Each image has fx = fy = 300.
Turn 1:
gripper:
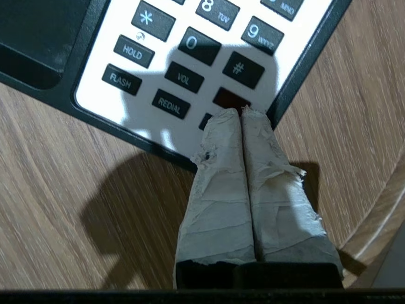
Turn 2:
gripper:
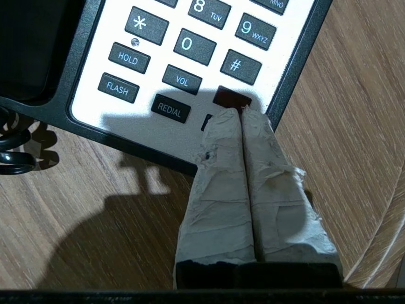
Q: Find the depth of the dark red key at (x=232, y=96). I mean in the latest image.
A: ~0.123m
